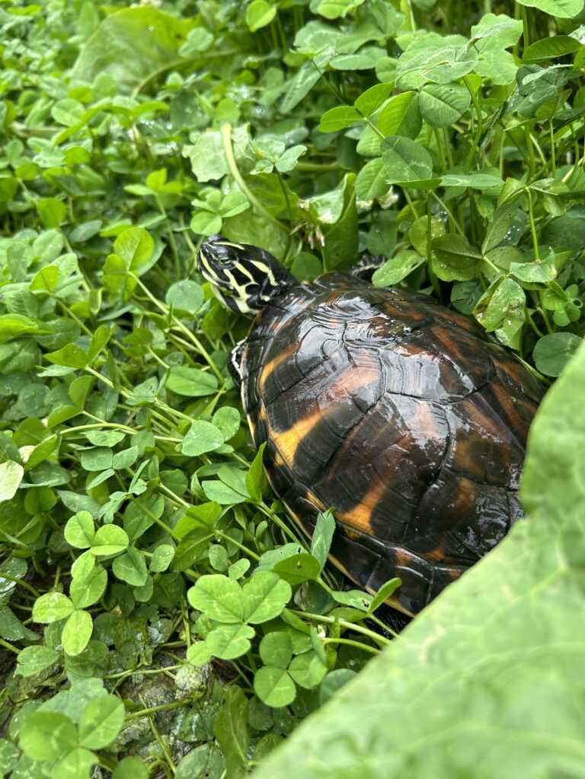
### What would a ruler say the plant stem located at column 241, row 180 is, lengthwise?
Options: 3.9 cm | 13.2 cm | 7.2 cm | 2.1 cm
7.2 cm

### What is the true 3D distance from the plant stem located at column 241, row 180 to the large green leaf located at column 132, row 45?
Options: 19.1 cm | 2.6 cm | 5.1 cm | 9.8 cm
19.1 cm

